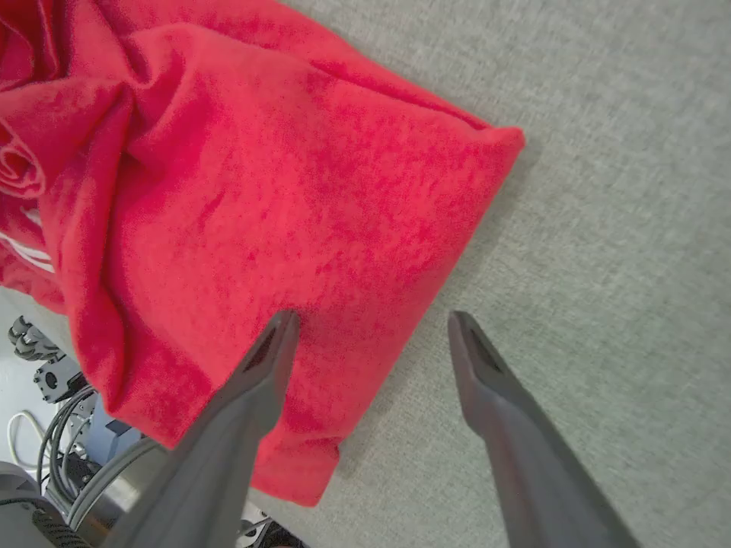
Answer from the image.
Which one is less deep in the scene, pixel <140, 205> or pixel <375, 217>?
Pixel <375, 217>.
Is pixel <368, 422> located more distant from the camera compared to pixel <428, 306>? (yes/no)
Yes.
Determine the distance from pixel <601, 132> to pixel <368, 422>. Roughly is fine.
~0.13 m.
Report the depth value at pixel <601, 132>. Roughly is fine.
~0.10 m.
